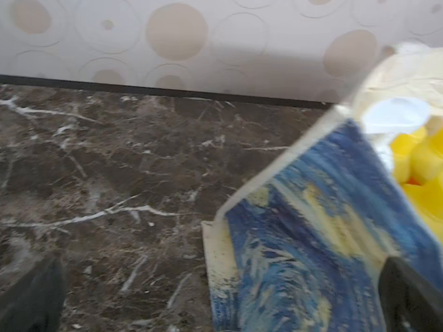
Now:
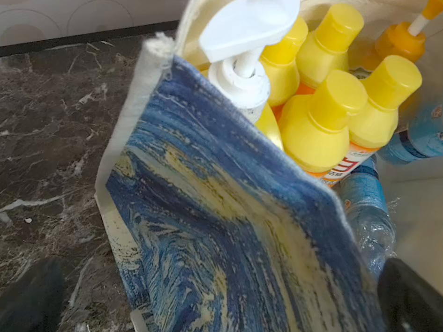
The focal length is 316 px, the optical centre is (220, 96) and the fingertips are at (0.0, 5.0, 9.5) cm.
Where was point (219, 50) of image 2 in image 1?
[371, 126]
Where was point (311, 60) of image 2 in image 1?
[423, 160]
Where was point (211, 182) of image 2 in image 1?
[337, 221]
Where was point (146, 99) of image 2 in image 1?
[313, 142]
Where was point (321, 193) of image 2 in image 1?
[431, 240]
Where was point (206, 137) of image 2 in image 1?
[349, 179]
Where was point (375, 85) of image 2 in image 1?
out of view
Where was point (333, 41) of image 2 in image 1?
out of view
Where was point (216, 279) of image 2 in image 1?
[320, 308]
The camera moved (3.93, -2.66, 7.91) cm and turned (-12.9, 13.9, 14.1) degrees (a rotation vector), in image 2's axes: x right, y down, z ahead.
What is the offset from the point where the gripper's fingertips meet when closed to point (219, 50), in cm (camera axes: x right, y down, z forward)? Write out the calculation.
Same point in image 1: (371, 126)
Lens distortion: small
With the camera's turn undone = (371, 126) rotated by (12.9, -13.9, -14.1) degrees = (281, 29)
Disparity in x = 281 - 219 = 62 px
Pixels from centre = 281 - 220 = 61 px
Depth = (focal length * move right - pixels from centre * move ahead) / disparity = (316 * 3.93 - 61 * 7.91) / 62 = (1241.88 - 482.51) / 62 = 759.37 / 62 = 12.2 cm
Right of the camera = (x - centre x) * depth / focal length = (219 - 220) * 12.2 / 316 = 0.0 cm
Down from the camera = (y - centre y) * depth / focal length = (50 - 96) * 12.2 / 316 = -1.8 cm
Offset = (right, down, depth) - fingertips = (0.0, -1.8, 12.2) - (0.0, 5.0, 9.5) = (0.0, -6.8, 2.7) cm
Between the fingers? no
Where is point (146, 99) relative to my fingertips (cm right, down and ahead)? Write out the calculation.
Same point in image 1: (313, 142)
Lens distortion: small
With the camera's turn undone = (313, 142) rotated by (12.9, -13.9, -14.1) degrees = (234, 57)
Disparity in x = 234 - 146 = 88 px
Pixels from centre = 234 - 220 = 14 px
Depth = (focal length * move right - pixels from centre * move ahead) / disparity = (316 * 3.93 - 14 * 7.91) / 88 = (1241.88 - 110.74) / 88 = 1131.14 / 88 = 12.9 cm
Right of the camera = (x - centre x) * depth / focal length = (146 - 220) * 12.9 / 316 = -3.0 cm
Down from the camera = (y - centre y) * depth / focal length = (99 - 96) * 12.9 / 316 = 0.1 cm
Offset = (right, down, depth) - fingertips = (-3.0, 0.1, 12.9) - (0.0, 5.0, 9.5) = (-3.0, -4.9, 3.4) cm
Between the fingers? no
